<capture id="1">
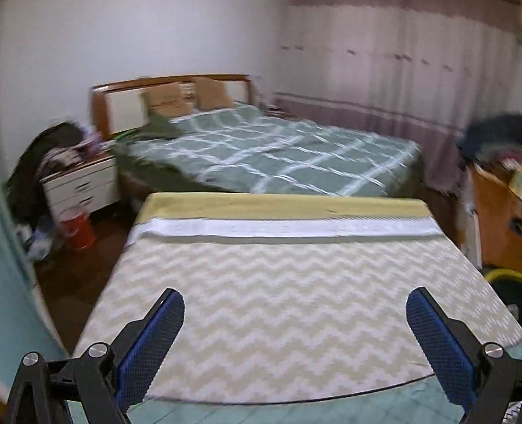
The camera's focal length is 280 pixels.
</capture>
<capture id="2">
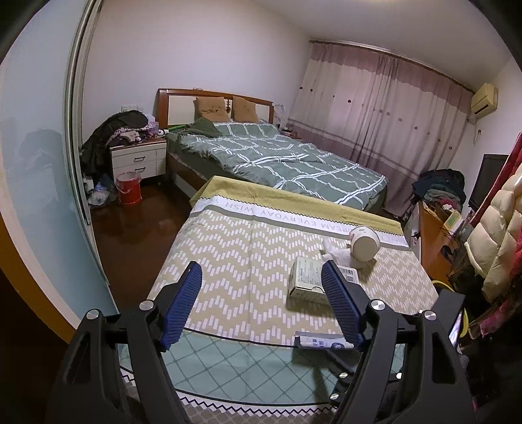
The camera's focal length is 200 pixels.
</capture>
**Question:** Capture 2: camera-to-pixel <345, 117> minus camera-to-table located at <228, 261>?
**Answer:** 250 cm more distance.

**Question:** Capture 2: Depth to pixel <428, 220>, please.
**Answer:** Roughly 130 cm.

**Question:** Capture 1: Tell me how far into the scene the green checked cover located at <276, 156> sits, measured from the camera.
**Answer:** Approximately 150 cm.

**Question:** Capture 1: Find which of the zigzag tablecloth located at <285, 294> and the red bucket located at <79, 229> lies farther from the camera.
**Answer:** That's the red bucket.

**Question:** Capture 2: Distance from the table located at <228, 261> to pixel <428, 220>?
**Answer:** Roughly 181 cm.

